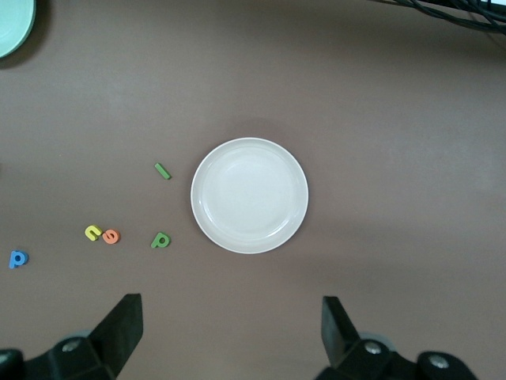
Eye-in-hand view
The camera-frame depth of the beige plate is 53.8 cm.
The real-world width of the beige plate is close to 19.9 cm.
